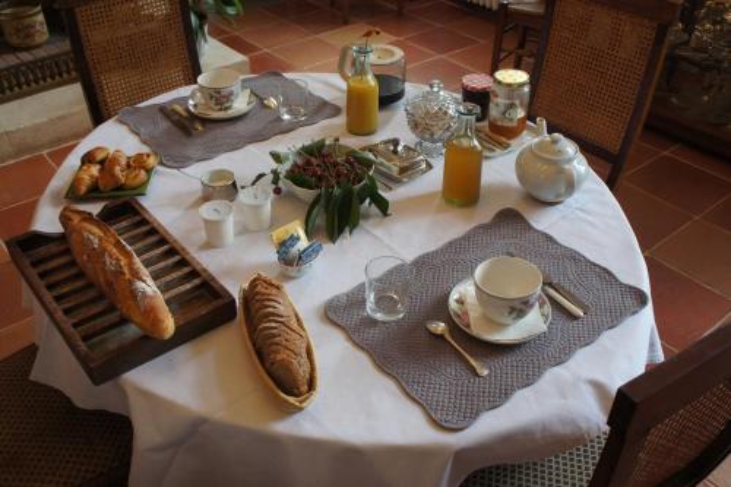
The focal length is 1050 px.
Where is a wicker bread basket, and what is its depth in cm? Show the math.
Pixel: (260, 367)
Opposite edges: (241, 285), (306, 407)
Apparent size = sqrt((306 - 241)^2 + (407 - 285)^2) = 138 px
Real size: about 19.1 cm
Depth = focal length * real size / apparent size = 1050 * 19.1 / 138 = 145.3 cm
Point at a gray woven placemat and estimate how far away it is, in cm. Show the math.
Pixel: (503, 364)
Opposite edges: (369, 353), (638, 288)
Apparent size = sqrt((638 - 369)^2 + (353 - 288)^2) = 277 px
Real size: about 42.5 cm
Depth = focal length * real size / apparent size = 1050 * 42.5 / 277 = 161.1 cm
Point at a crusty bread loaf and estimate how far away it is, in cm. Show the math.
Pixel: (117, 272)
Opposite edges: (63, 208), (170, 335)
Apparent size = sqrt((170 - 63)^2 + (335 - 208)^2) = 166 px
Real size: about 25.4 cm
Depth = focal length * real size / apparent size = 1050 * 25.4 / 166 = 160.7 cm
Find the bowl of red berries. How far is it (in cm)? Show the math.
Pixel: (329, 183)
Opposite edges: (272, 151), (386, 214)
Apparent size = sqrt((386 - 272)^2 + (214 - 151)^2) = 130 px
Real size: about 22.9 cm
Depth = focal length * real size / apparent size = 1050 * 22.9 / 130 = 185.0 cm
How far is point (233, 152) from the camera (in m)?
2.036
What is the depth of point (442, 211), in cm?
187.7
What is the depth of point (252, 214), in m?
1.795
